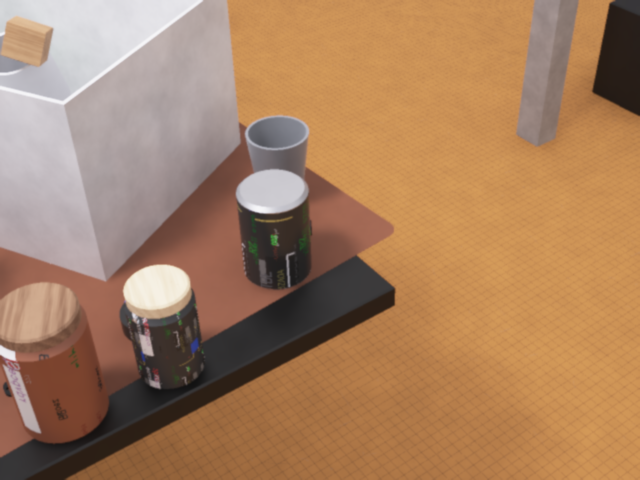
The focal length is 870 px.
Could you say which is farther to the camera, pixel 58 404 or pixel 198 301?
pixel 198 301

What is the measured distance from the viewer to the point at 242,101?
7.996ft

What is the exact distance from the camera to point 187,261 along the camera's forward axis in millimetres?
969

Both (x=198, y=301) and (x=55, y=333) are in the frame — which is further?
(x=198, y=301)

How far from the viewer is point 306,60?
261.7cm

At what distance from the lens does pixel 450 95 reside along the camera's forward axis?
2.435 m

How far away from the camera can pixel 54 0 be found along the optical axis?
114.4 centimetres

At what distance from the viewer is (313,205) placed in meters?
1.045

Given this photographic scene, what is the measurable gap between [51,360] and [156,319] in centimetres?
9.8

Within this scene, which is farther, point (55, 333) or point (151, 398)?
point (151, 398)

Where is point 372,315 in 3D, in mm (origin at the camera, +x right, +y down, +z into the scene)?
(56, 81, 931)

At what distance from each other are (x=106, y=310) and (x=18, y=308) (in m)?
0.189

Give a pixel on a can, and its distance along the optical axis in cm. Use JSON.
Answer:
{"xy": [274, 228], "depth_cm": 87.2}

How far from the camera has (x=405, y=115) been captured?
2.358m

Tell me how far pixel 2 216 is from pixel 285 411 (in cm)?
75.6

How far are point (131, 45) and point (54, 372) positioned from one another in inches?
21.65

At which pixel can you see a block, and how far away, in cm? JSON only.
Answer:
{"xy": [27, 41], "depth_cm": 98.2}

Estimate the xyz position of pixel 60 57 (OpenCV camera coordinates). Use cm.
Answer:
(-35.8, -25.2, 120.2)

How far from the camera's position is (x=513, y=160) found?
7.144ft
